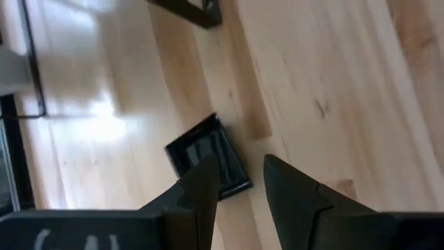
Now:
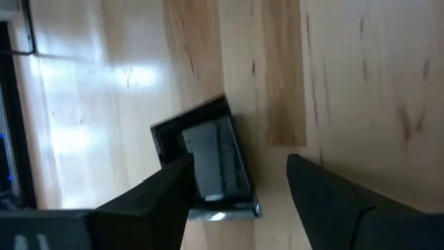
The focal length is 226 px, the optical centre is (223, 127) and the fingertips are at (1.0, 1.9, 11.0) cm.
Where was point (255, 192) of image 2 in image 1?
[248, 175]
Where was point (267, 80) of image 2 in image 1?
[240, 100]
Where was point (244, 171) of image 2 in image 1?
[238, 163]
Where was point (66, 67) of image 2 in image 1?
[79, 122]
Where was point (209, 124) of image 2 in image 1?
[206, 137]
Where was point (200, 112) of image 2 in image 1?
[200, 127]
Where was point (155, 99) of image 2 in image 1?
[162, 131]
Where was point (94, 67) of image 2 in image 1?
[107, 119]
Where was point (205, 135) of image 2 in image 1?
[205, 144]
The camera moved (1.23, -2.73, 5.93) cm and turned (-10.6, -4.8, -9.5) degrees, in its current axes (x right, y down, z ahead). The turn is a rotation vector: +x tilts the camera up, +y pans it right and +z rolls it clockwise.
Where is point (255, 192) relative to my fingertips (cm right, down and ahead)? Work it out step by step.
Same point in image 1: (248, 175)
Lens distortion: small
Without the rotation = (248, 175) rotated by (10.6, 4.8, 9.5) degrees = (262, 138)
Shift in y = 138 - 192 = -54 px
Pixels from centre = 138 - 127 = 11 px
Depth = (focal length * move down - pixels from centre * move ahead) / shift = (226 * (-2.73) - 11 * 5.93) / (-54) = (-616.98 - 65.23) / (-54) = -682.21 / (-54) = 12.6 cm
Right of the camera = (x - centre x) * depth / focal length = (255 - 223) * 12.6 / 226 = 1.8 cm
Down from the camera = (y - centre y) * depth / focal length = (192 - 127) * 12.6 / 226 = 3.6 cm
From the fingertips = (right, down, depth) - fingertips = (1.8, 3.6, 12.6) - (1.0, 1.9, 11.0) = (0.8, 1.7, 1.6) cm
Would the fingertips close on that exact spot? no
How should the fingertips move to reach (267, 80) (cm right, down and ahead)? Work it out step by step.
Same point in image 1: (240, 100)
Lens distortion: small
Without the rotation = (240, 100) rotated by (10.6, 4.8, 9.5) degrees = (268, 61)
Shift in y = 61 - 80 = -19 px
Pixels from centre = 61 - 127 = -66 px
Depth = (focal length * move down - pixels from centre * move ahead) / shift = (226 * (-2.73) - (-66) * 5.93) / (-19) = (-616.98 - (-391.38)) / (-19) = -225.6 / (-19) = 11.9 cm
Right of the camera = (x - centre x) * depth / focal length = (267 - 223) * 11.9 / 226 = 2.3 cm
Down from the camera = (y - centre y) * depth / focal length = (80 - 127) * 11.9 / 226 = -2.5 cm
From the fingertips = (right, down, depth) - fingertips = (2.3, -2.5, 11.9) - (1.0, 1.9, 11.0) = (1.3, -4.4, 0.9) cm
Would the fingertips close on that exact spot? no
